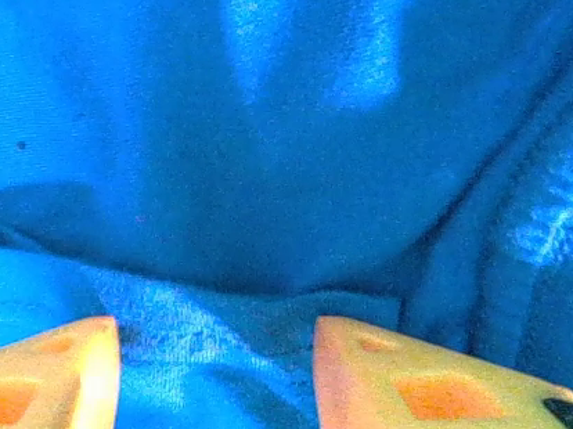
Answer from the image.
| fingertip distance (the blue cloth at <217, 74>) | 4.6 cm |
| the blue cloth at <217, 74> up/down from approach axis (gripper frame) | up: 4.3 cm |
